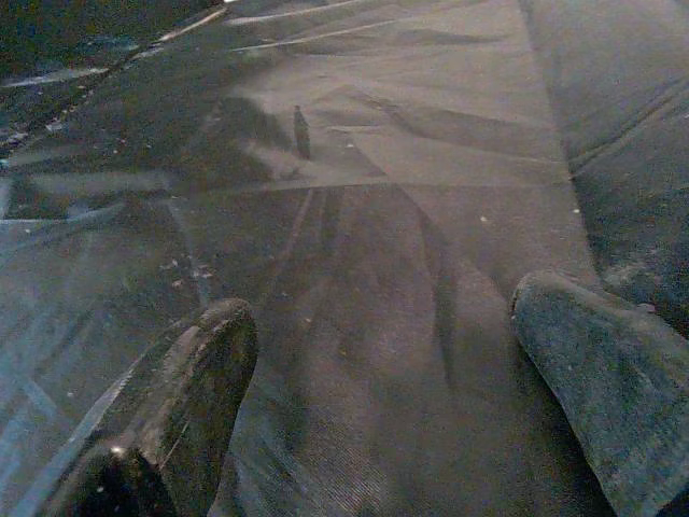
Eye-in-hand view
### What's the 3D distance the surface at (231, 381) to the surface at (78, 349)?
72 millimeters.

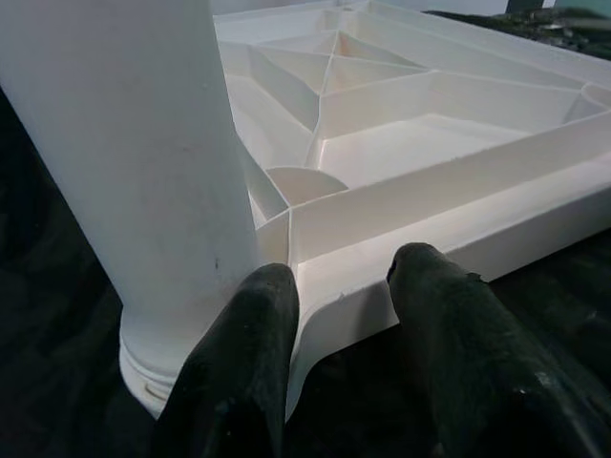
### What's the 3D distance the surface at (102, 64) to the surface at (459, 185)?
123 millimeters.

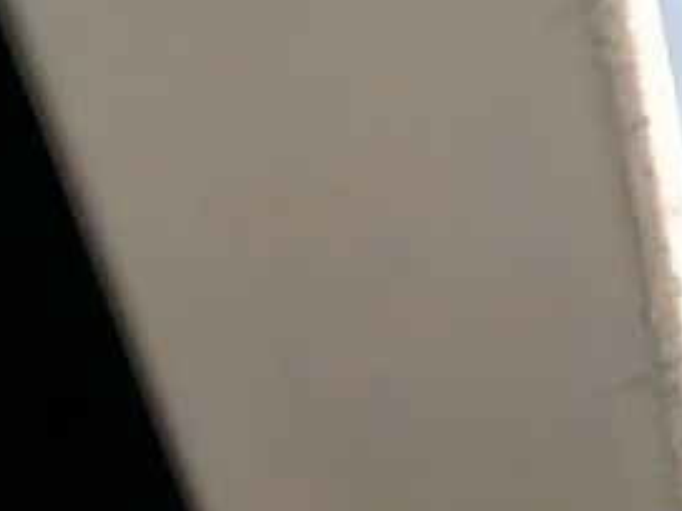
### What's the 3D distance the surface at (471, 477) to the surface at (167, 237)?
24 millimeters.

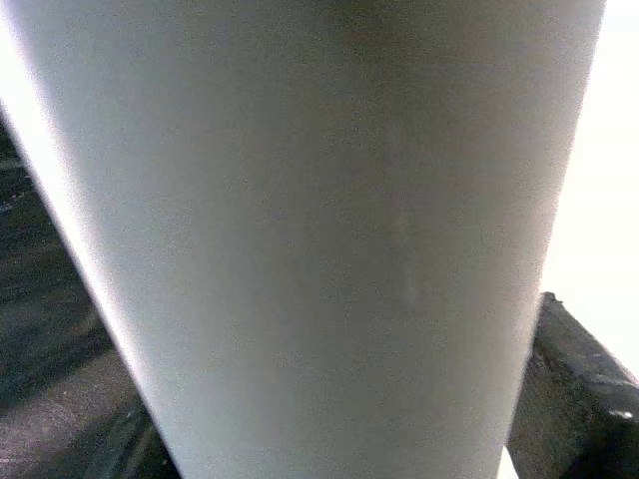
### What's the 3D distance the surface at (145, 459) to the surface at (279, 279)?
44 millimeters.

